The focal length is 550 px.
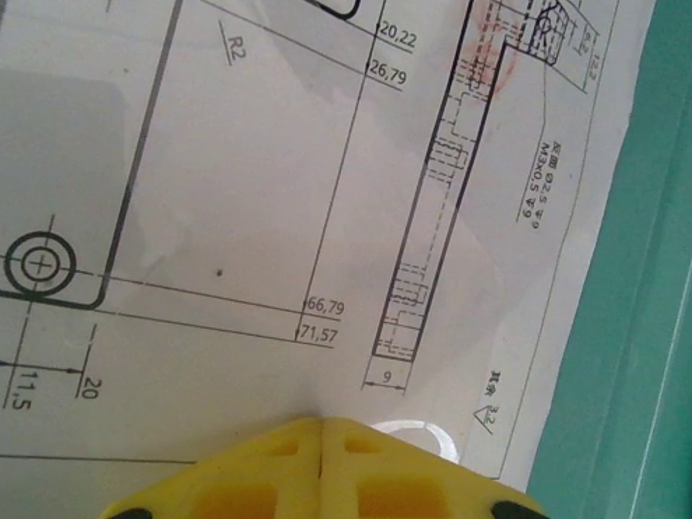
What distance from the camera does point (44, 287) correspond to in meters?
0.066

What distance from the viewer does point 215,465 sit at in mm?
74

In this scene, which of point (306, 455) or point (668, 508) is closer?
point (306, 455)

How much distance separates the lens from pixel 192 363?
7.8cm

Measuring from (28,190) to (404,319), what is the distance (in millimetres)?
64

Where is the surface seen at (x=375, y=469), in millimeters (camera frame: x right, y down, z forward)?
(4, 28, 74)

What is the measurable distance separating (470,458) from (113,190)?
86 mm

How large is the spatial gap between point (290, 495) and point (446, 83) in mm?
71

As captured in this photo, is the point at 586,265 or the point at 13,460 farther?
the point at 586,265

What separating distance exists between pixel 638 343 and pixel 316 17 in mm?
107

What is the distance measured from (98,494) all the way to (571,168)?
0.104 metres

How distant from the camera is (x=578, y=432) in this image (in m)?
0.129

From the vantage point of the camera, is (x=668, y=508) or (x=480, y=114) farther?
(x=668, y=508)

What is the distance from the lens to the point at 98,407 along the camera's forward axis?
0.236ft

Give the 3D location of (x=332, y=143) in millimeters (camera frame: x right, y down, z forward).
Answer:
(-2, -19, 87)

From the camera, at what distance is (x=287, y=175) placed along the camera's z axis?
84 millimetres

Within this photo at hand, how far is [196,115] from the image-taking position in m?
0.076

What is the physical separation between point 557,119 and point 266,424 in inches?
3.19

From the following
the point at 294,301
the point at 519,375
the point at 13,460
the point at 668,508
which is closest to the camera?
the point at 13,460

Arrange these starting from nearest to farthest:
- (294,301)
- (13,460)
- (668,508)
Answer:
(13,460) < (294,301) < (668,508)

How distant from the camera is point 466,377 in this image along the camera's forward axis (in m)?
0.110

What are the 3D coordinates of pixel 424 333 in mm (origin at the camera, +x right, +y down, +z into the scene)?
(14, 14, 103)

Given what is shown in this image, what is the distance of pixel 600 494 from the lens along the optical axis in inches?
5.37
